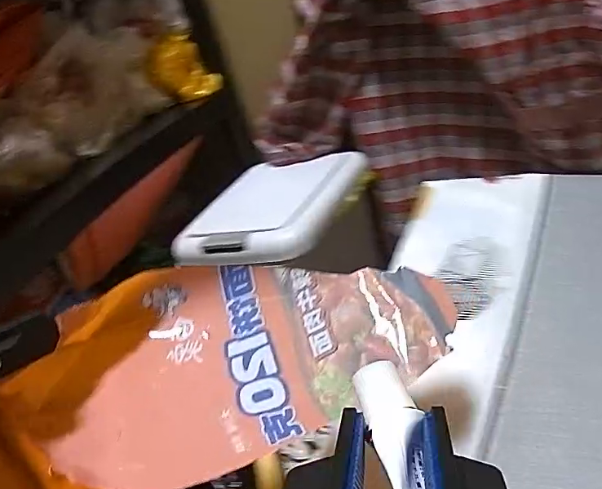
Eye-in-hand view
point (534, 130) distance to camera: 52.2 centimetres
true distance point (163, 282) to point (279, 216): 31.4 centimetres
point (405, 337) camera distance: 24.6 centimetres
